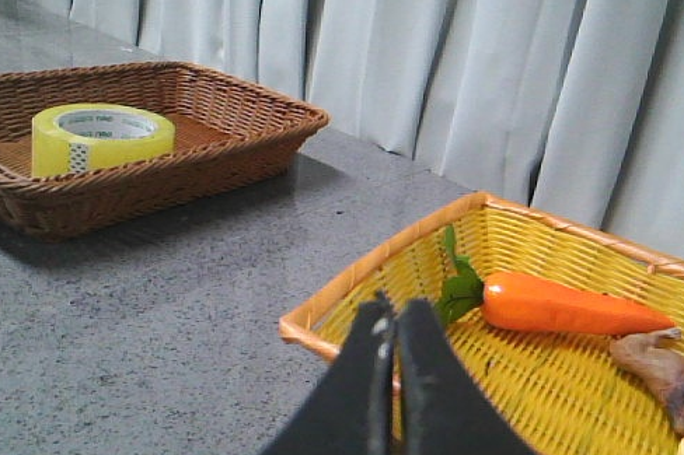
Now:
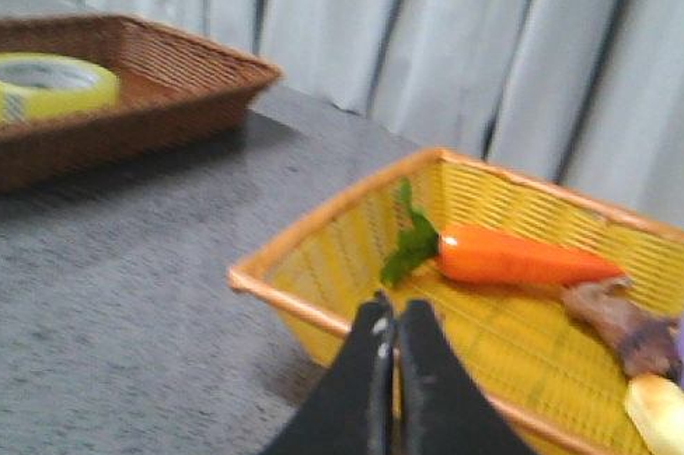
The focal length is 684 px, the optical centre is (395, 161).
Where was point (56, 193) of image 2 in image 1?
[118, 238]
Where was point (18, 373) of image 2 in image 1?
[85, 416]
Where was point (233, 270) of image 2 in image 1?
[282, 320]
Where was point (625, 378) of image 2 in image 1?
[675, 435]
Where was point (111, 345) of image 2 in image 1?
[169, 390]
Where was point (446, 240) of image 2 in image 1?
[490, 287]
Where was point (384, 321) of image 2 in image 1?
on the gripper
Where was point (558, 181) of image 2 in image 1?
[603, 227]
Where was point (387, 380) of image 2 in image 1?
on the gripper
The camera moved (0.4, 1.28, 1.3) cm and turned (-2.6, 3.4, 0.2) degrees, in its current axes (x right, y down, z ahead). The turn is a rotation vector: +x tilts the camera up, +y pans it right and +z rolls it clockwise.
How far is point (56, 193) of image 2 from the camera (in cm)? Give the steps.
Same point in image 1: (118, 238)
Lens distortion: small
Without the rotation = (118, 238) rotated by (2.6, -3.4, -0.2) degrees = (71, 209)
Shift in y = 209 − 193 = 16 px
Pixels from centre = 209 − 161 = 48 px
Depth = (focal length × move down − pixels from centre × move ahead) ÷ shift = (684 × 1.28 − 48 × 1.3) ÷ 16 = (875.52 − 62.4) ÷ 16 = 813.12 ÷ 16 = 50.8 cm
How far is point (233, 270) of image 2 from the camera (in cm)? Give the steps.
Same point in image 1: (282, 320)
Lens distortion: small
Without the rotation = (282, 320) rotated by (2.6, -3.4, -0.2) degrees = (242, 290)
Shift in y = 290 − 270 = 20 px
Pixels from centre = 290 − 161 = 129 px
Depth = (focal length × move down − pixels from centre × move ahead) ÷ shift = (684 × 1.28 − 129 × 1.3) ÷ 20 = (875.52 − 167.7) ÷ 20 = 707.82 ÷ 20 = 35.4 cm
